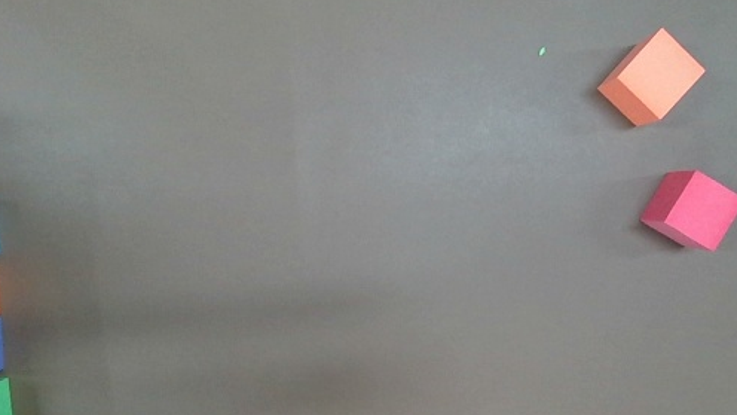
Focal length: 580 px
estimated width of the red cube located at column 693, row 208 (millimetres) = 82
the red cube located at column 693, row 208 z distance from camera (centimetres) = 57.2
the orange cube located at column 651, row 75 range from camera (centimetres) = 54.6
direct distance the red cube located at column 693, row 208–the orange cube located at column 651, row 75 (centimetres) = 13.8
